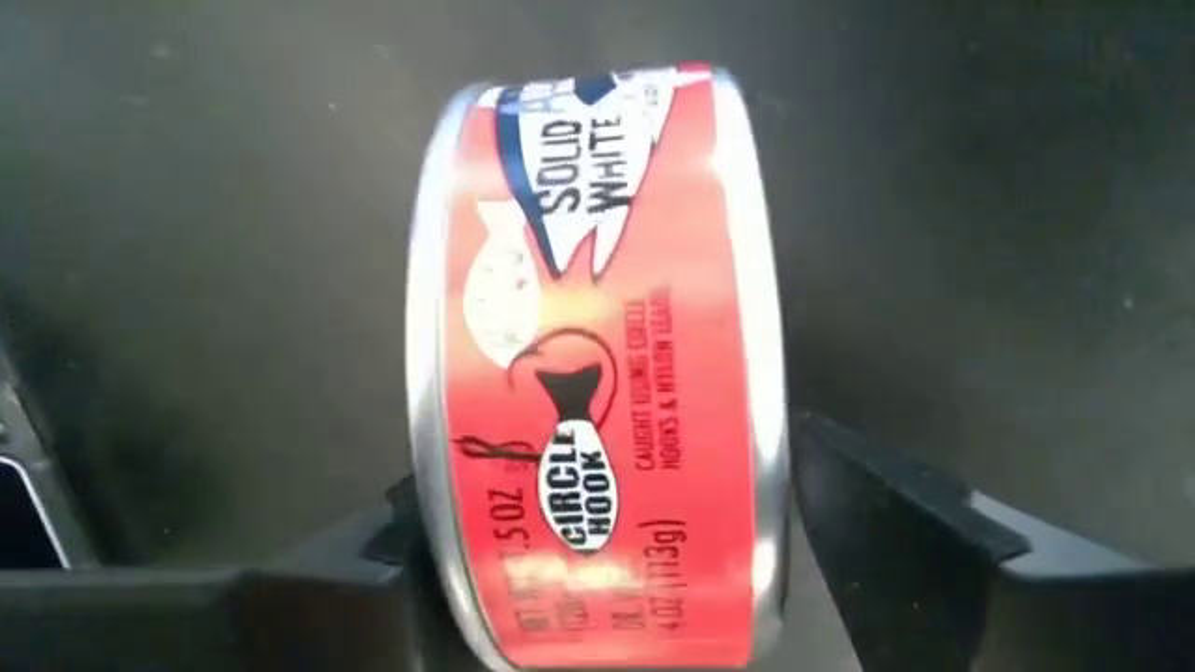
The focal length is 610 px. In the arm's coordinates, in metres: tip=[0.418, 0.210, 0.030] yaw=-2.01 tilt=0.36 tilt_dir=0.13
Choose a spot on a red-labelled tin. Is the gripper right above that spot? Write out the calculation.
Red-labelled tin: at (598, 336)
Going straight down, the gripper lands at: (668, 441)
Error right in the image ≈ -0.003 m
Error up in the image ≈ 0.022 m
Image right, in the arm's axes = (cos(yaw), sin(yaw)) = (cos(-2.01), sin(-2.01)) = (-0.425, -0.905)
Image up, in the arm's axes = (-sin(yaw), cos(yaw)) = (0.905, -0.425)
Move = error right × image right + error up × image up = -0.003 × (-0.425, -0.905) + 0.022 × (0.905, -0.425) = (0.021, -0.007) m
Target = tip + move = (0.418, 0.210) + (0.021, -0.007) = (0.439, 0.203) m
Distance to move = √(0.021² + (-0.007)²) = 0.022 m
Lined up (within 0.02 m)? 0.022 ≥ 0.02, so no
